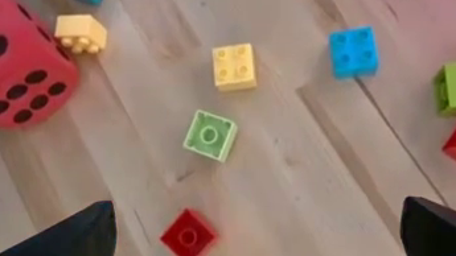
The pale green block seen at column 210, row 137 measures 4 centimetres across.
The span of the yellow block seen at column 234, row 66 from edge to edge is 3 centimetres.
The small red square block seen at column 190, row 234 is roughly 3 centimetres across.
